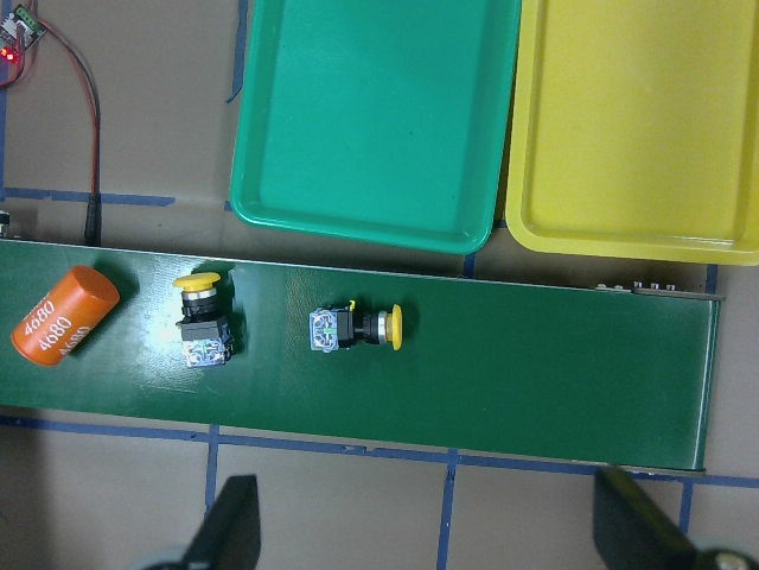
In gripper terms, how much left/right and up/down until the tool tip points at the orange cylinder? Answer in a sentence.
Aiming the tool tip at the orange cylinder without moving forward requires 0.264m to the left and 0.014m up.
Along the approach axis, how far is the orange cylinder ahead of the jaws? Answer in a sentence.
Depth-wise, along the approach, the orange cylinder lies in front of the fingers by 0.306m.
